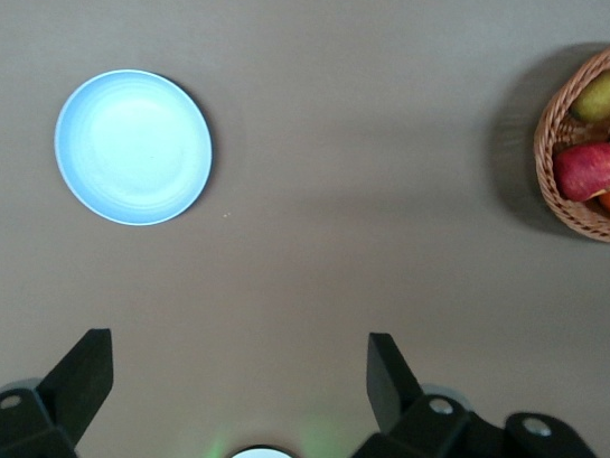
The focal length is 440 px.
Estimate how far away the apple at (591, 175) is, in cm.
49.7
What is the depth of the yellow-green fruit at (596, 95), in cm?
49.0
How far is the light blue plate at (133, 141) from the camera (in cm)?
54.1
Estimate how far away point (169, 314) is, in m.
0.63
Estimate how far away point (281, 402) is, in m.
0.67
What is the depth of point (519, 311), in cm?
62.2
